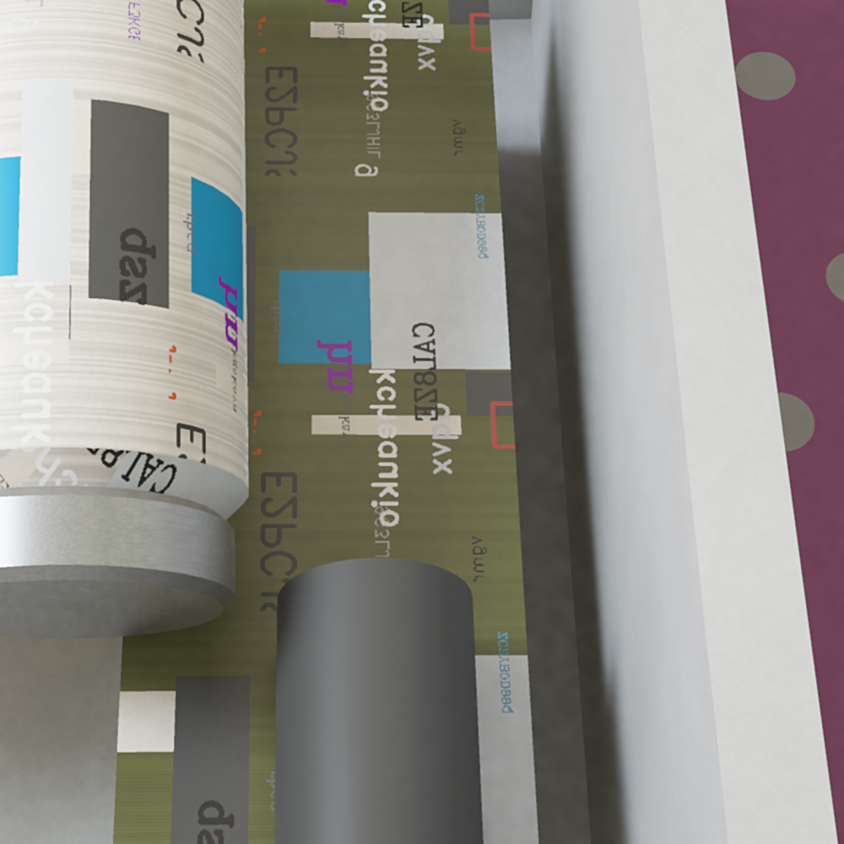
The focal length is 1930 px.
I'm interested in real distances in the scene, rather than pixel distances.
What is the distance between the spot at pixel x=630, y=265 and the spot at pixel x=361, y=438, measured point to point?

7.7 centimetres

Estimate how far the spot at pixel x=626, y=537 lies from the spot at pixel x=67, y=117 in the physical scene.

11.6 centimetres

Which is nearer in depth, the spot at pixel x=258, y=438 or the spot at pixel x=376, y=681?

the spot at pixel x=376, y=681

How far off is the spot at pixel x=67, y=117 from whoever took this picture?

31.4 centimetres

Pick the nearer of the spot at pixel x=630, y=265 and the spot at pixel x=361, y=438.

the spot at pixel x=630, y=265

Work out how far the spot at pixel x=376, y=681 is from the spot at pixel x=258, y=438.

7.4 centimetres

